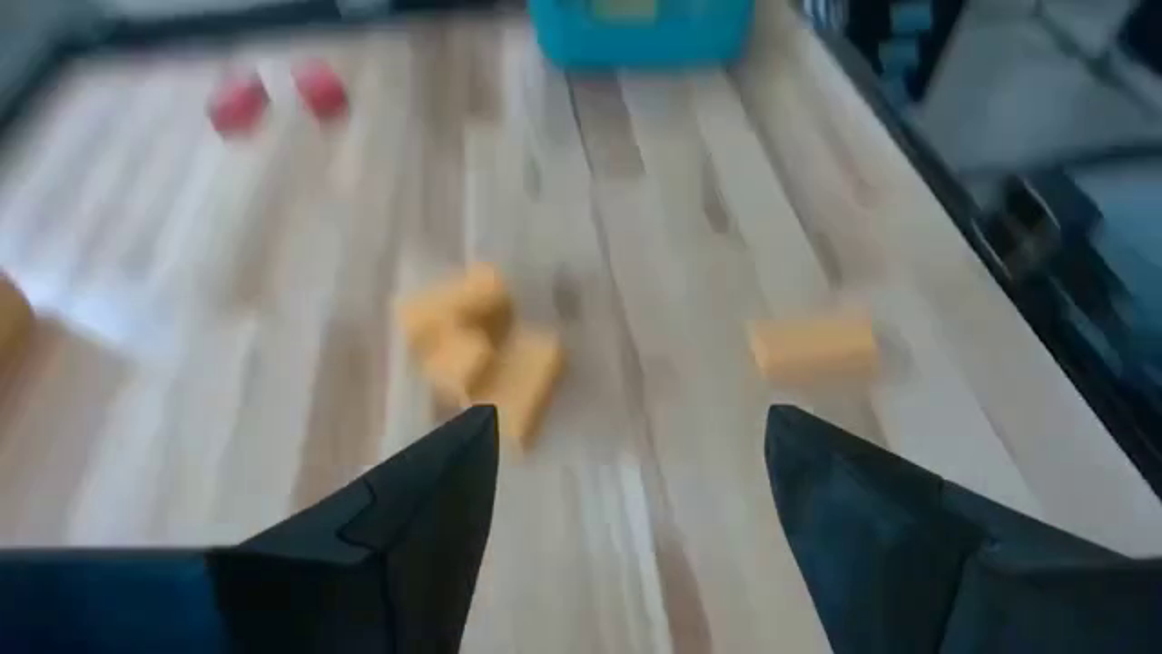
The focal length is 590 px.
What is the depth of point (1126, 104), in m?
1.748
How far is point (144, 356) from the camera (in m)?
0.358
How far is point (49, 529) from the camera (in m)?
0.294
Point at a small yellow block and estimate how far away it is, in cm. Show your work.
Location: (808, 351)
Endpoints: (755, 355), (876, 343)
Size in pixels = √((876 − 755)² + (355 − 343)²) = 122 px
Actual size ≈ 6.4 cm
Depth = focal length × actual size / size in pixels = 590 × 6.4 / 122 = 31.0 cm
